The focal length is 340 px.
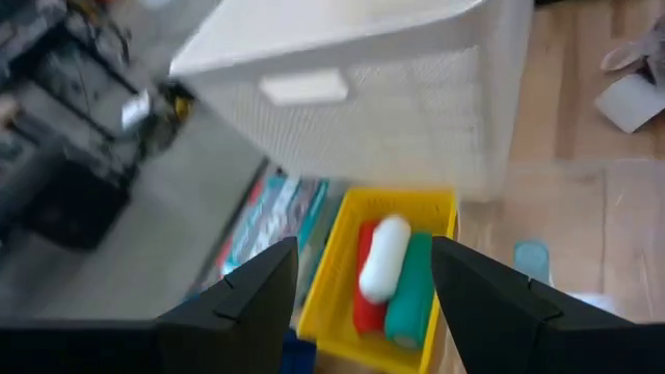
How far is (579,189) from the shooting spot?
30.6 cm

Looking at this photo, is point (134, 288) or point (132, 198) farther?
point (132, 198)

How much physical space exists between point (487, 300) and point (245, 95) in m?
0.28

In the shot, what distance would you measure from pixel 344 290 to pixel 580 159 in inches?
10.30

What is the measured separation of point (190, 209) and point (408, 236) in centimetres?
201.7

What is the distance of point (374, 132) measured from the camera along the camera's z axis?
0.946 ft

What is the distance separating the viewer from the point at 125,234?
2.24 m

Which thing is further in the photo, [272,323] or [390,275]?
[390,275]

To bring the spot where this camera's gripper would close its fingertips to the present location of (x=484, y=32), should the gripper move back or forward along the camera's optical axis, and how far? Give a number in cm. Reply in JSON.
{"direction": "forward", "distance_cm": 7.1}

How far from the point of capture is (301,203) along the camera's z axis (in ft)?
1.26

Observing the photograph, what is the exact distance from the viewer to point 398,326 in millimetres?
256

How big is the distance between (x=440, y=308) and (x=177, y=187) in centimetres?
235.2

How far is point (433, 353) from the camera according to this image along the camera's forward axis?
24.4cm

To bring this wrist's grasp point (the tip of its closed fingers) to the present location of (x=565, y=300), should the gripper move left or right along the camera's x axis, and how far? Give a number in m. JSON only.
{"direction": "right", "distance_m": 0.034}

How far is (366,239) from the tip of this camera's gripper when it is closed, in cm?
22.0

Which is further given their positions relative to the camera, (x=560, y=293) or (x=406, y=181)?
(x=406, y=181)

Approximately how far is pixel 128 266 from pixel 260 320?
2.35 meters

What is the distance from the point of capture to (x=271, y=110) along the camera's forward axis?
31.3 centimetres

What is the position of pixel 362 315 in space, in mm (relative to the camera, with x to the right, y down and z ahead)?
(23, 107, 286)

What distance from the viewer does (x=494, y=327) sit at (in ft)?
0.23

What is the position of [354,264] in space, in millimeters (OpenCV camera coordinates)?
(20, 77, 348)

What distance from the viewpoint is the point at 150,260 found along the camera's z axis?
6.416ft

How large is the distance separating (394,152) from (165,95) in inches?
129.78

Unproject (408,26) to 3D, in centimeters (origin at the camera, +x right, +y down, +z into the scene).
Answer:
(4.1, -9.1, 18.5)

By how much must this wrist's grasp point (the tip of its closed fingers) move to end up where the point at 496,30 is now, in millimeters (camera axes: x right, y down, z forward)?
(80, -108, 77)

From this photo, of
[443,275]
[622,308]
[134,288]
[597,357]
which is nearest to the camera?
[597,357]

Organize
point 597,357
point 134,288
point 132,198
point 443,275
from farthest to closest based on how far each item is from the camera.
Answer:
point 132,198
point 134,288
point 443,275
point 597,357
